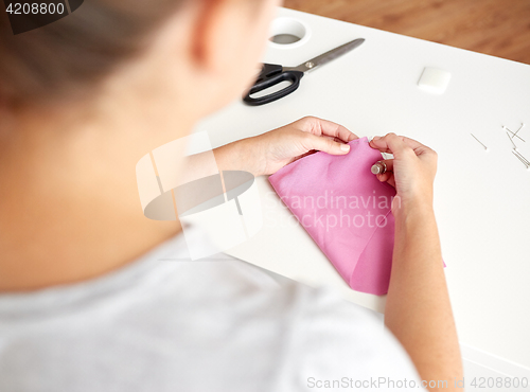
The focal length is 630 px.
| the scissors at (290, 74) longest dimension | 20.4 centimeters |
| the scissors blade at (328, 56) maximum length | 13.1 centimeters |
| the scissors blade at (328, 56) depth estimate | 97.5 centimeters |
